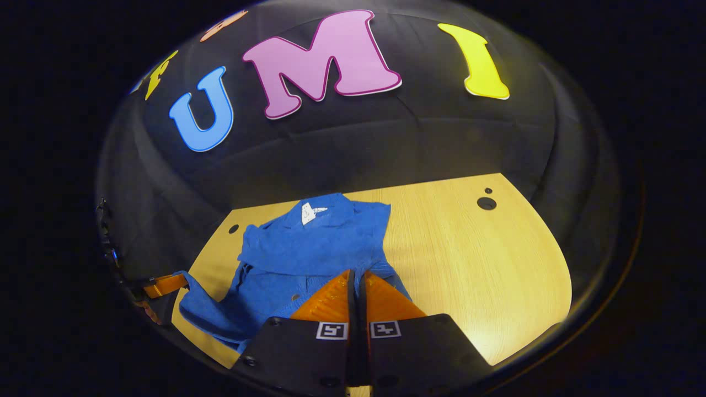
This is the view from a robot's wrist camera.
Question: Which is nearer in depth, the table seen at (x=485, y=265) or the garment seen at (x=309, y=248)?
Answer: The table

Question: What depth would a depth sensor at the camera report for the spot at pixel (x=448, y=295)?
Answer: 23.1 cm

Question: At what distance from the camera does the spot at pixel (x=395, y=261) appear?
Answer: 32.7 cm

